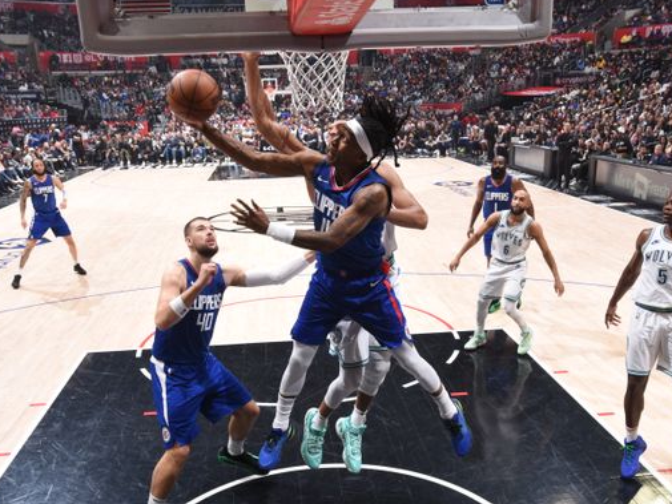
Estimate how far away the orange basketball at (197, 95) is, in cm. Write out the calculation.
Opposite edges: (166, 94), (221, 94)
Actual size ≈ 29.3 cm
Size in pixels = 221 - 166 = 55 px
Focal length ≈ 670 px
Depth = focal length × actual size / size in pixels = 670 × 29.3 / 55 = 356.9 cm
